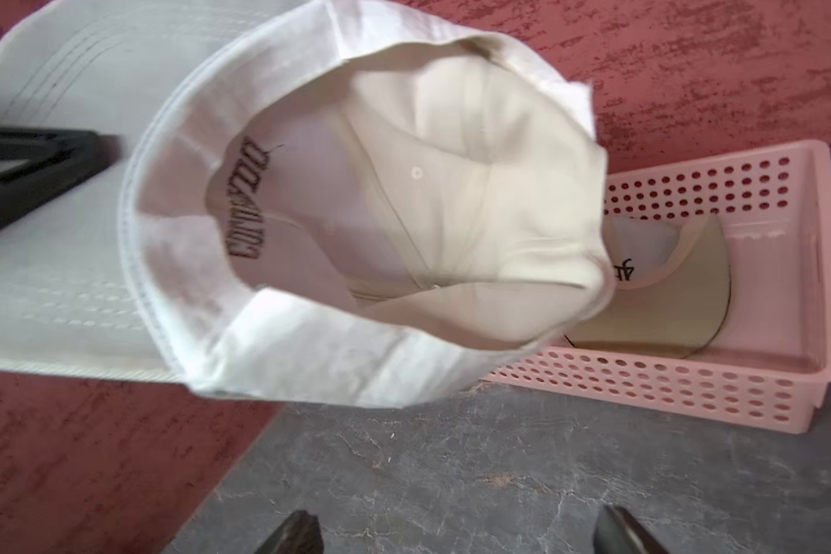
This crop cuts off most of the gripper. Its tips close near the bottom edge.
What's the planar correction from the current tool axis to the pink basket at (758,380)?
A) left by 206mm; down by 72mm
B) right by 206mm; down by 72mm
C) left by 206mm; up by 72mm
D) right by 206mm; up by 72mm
B)
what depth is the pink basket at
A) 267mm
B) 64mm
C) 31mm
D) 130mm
A)
